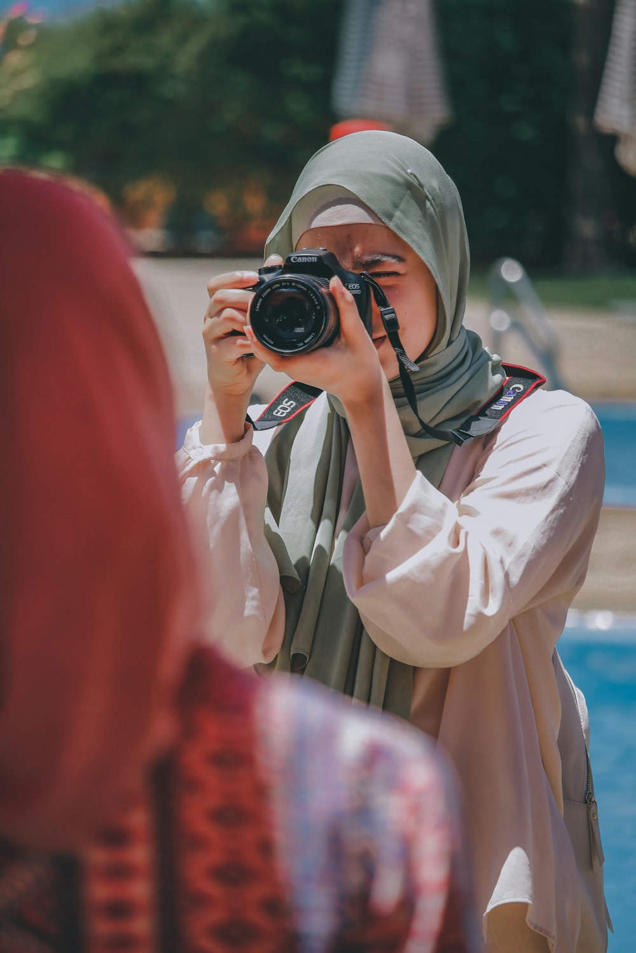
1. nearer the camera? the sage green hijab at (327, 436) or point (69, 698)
It looks like point (69, 698) is nearer.
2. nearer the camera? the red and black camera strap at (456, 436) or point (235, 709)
It looks like point (235, 709) is nearer.
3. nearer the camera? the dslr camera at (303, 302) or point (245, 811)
It looks like point (245, 811) is nearer.
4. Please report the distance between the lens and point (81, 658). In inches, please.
Estimated at 44.6 in.
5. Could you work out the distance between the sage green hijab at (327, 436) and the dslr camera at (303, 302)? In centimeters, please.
The distance is about 27.9 cm.
